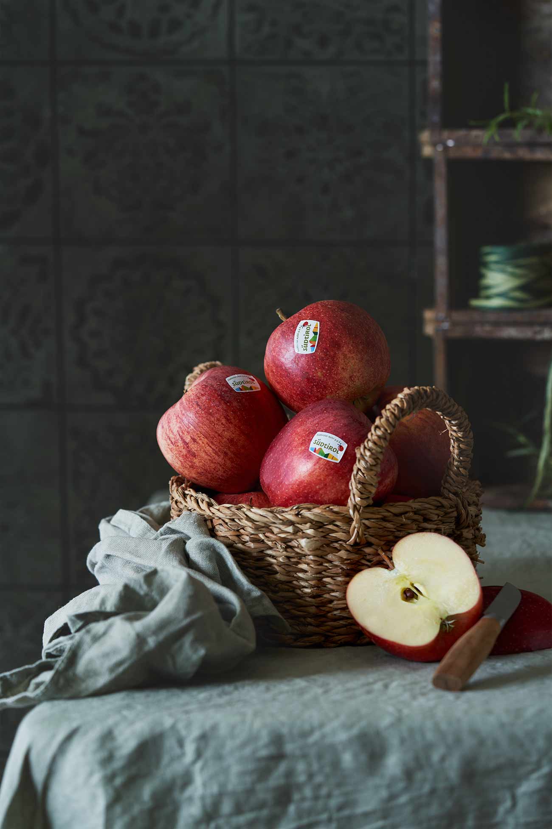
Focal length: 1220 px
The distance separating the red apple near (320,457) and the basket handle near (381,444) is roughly 5.0 centimeters.
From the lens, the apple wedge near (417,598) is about 73.4 centimeters away.
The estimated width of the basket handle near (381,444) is 9.1 centimeters.
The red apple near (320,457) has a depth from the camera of 76.1 centimeters.
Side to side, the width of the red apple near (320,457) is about 7.8 centimeters.
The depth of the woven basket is 74.8 centimeters.
